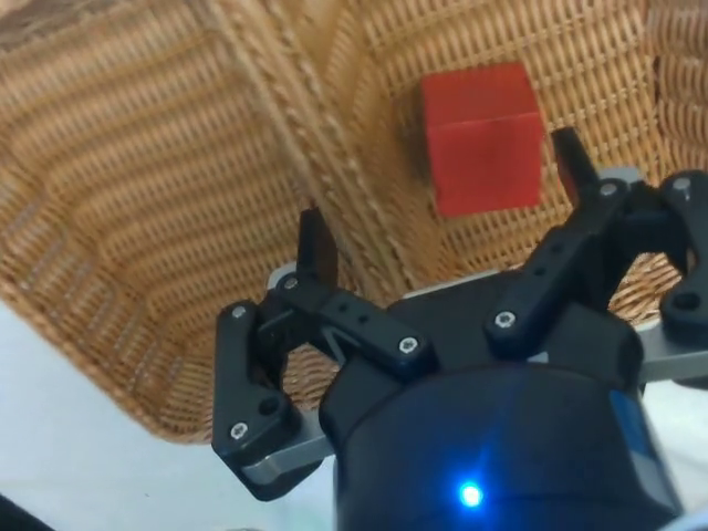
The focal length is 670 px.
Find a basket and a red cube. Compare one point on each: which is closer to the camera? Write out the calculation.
Basket: pixel (173, 129), depth ≈ 35.3 cm
Red cube: pixel (482, 116), depth ≈ 29.6 cm
Comparison: 29.6 < 35.3
Answer: red cube
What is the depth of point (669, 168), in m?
0.377
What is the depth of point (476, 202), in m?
0.325
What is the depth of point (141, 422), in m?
0.438
